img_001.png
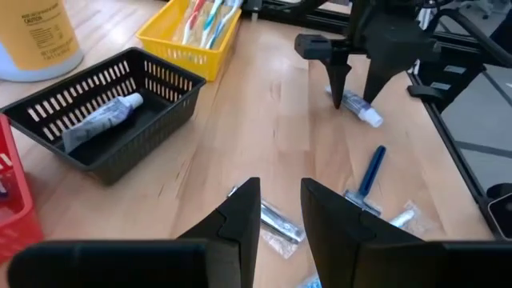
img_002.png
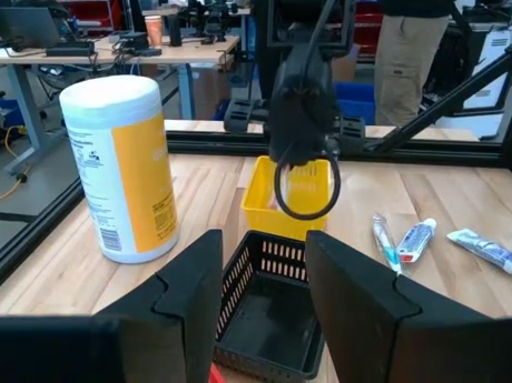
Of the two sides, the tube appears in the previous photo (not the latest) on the right.
